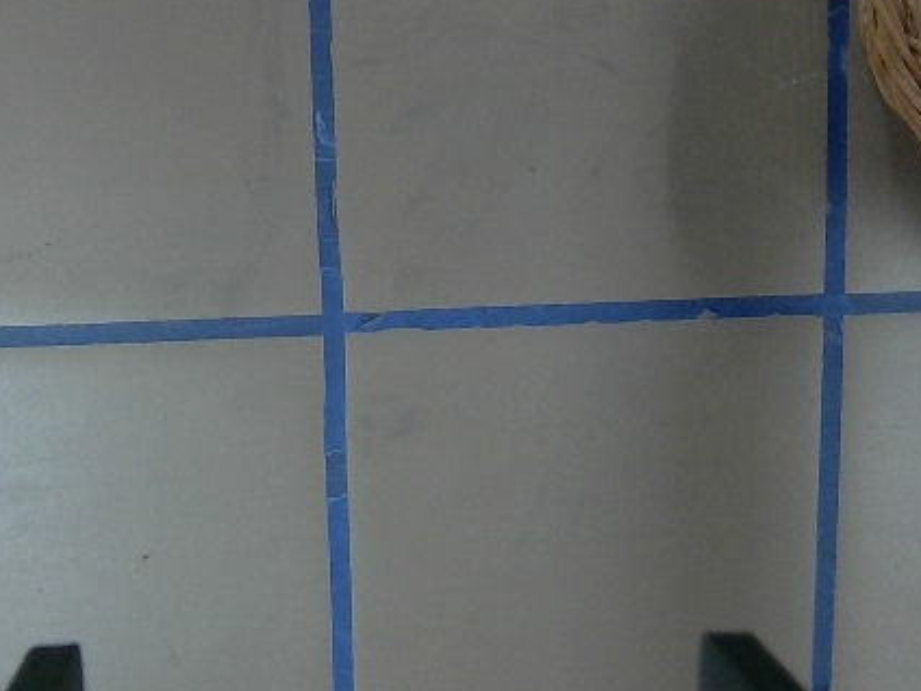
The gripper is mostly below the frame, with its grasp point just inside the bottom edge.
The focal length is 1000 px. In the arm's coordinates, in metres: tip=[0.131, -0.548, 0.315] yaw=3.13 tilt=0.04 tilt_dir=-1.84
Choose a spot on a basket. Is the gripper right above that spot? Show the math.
Basket: pixel (917, 70)
Spot straight below the gripper: (333, 385)
Error right in the picture ≈ 0.229 m
Error up in the picture ≈ 0.130 m
Picture right, in the arm's axes = (cos(yaw), sin(yaw)) = (cos(3.13), sin(3.13)) = (-1.000, 0.012)
Picture up, in the arm's axes = (-sin(yaw), cos(yaw)) = (-0.012, -1.000)
Move = error right × picture right + error up × picture up = 0.229 × (-1.000, 0.012) + 0.130 × (-0.012, -1.000) = (-0.231, -0.127) m
New position = tip + move = (0.131, -0.548) + (-0.231, -0.127) = (-0.100, -0.675) m
Distance to move = √((-0.231)² + (-0.127)²) = 0.264 m
Lined up (within 0.02 m)? 0.264 ≥ 0.02, so no
